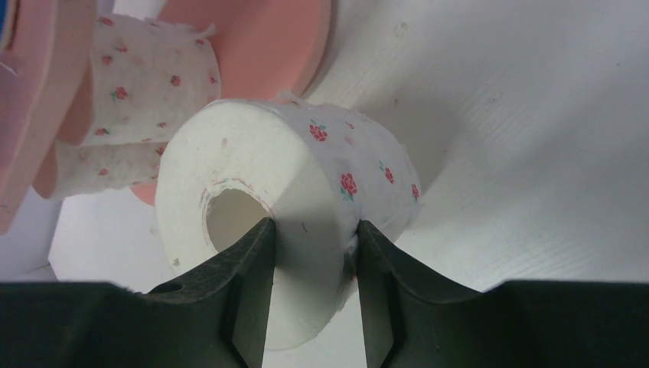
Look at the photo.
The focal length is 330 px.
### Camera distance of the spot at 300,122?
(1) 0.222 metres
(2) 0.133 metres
2

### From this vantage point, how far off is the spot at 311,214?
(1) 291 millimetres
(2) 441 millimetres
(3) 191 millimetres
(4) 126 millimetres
4

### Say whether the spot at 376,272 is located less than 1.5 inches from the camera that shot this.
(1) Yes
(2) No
2

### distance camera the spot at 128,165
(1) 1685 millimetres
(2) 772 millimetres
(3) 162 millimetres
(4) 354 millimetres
4

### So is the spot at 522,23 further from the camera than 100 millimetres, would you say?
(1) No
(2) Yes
2

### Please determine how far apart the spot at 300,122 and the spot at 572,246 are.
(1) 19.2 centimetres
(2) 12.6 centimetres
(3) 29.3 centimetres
1

